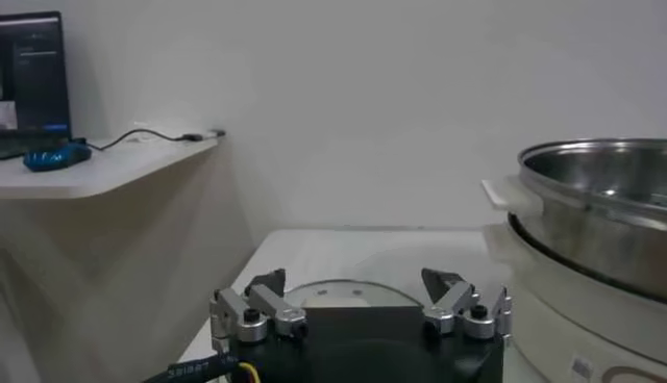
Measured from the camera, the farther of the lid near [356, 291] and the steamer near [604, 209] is the lid.
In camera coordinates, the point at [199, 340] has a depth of 45.7cm.
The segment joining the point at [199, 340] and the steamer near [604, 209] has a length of 47.6cm.
